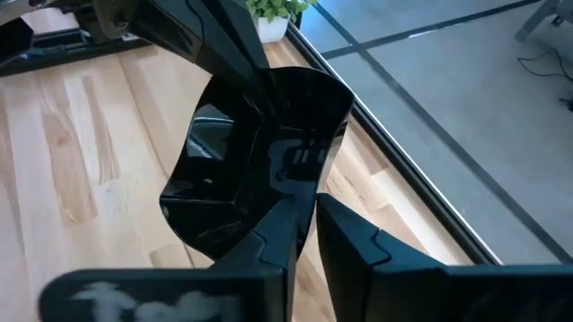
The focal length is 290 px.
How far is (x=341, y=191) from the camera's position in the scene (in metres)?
0.469

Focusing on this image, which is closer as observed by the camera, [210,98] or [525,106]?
[210,98]

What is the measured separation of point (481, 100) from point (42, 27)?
2.284 metres

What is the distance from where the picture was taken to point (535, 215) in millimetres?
1531

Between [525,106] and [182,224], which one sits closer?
[182,224]

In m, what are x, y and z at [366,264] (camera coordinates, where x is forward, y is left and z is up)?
(0.064, -0.018, -0.023)

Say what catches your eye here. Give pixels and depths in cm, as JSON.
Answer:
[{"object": "plate", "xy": [260, 152], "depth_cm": 15.3}]

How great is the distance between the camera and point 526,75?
2180 mm

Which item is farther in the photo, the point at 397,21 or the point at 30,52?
the point at 397,21

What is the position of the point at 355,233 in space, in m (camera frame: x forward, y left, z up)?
(0.076, -0.018, -0.019)

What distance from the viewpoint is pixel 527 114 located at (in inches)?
76.71

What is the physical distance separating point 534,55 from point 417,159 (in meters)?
1.695

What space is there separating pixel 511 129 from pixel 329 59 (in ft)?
4.122

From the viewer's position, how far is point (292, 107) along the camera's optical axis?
135 millimetres

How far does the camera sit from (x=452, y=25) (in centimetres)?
242.4

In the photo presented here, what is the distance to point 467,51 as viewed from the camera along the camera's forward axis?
225.0 centimetres

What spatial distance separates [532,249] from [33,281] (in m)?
1.874

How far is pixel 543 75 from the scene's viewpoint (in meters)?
2.203
